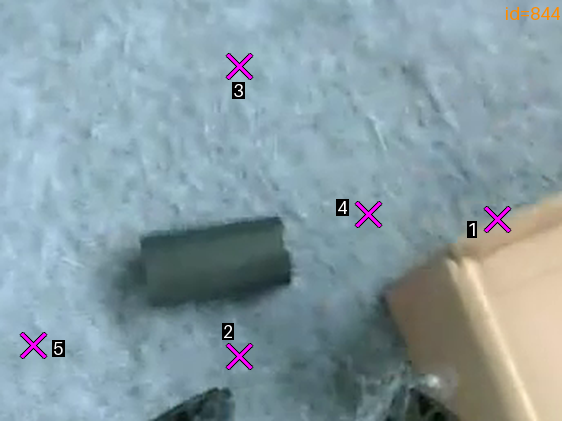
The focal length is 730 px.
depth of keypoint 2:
18 cm
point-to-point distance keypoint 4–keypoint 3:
5 cm
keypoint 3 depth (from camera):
20 cm
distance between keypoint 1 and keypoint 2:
8 cm
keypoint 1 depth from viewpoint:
19 cm
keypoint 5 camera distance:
17 cm
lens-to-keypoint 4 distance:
19 cm
